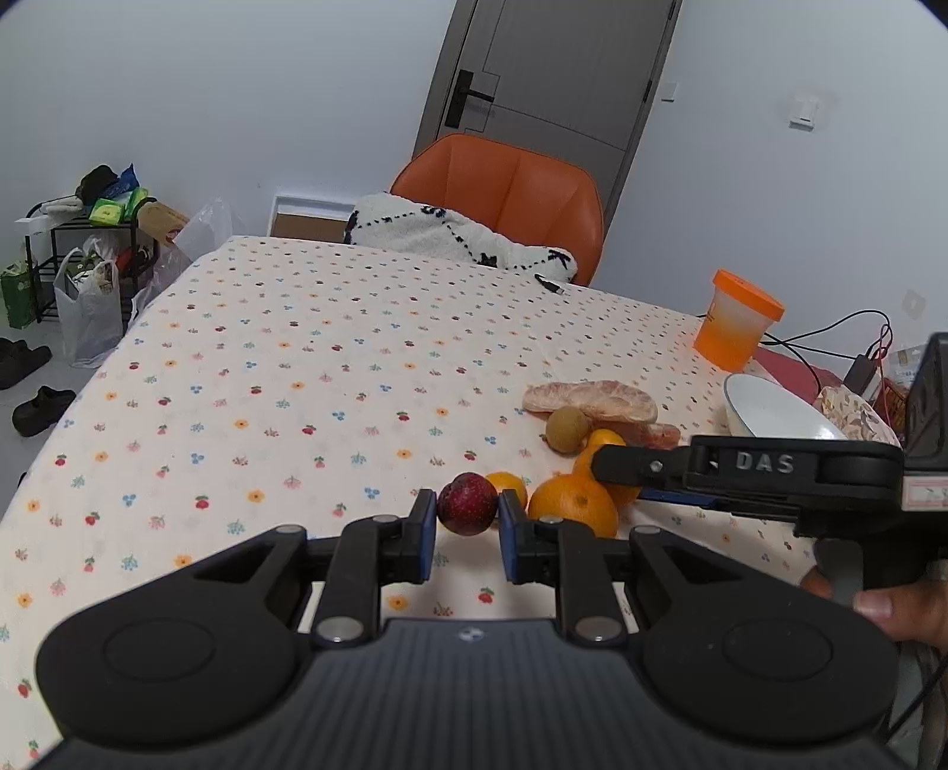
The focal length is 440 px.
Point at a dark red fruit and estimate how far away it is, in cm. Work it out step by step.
Position in the image: (468, 501)
Edge pixels: (446, 527), (490, 483)
Size in pixels = √((490 - 446)² + (527 - 483)²) = 62 px
Physical size ≈ 2.2 cm
Distance = focal length × physical size / size in pixels = 440 × 2.2 / 62 = 15.6 cm
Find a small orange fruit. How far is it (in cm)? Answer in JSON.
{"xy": [570, 496], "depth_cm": 18.9}
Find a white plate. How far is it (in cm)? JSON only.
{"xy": [762, 410], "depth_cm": 37.4}
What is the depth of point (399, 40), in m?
1.193
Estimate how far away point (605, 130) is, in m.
1.527
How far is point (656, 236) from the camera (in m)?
1.479
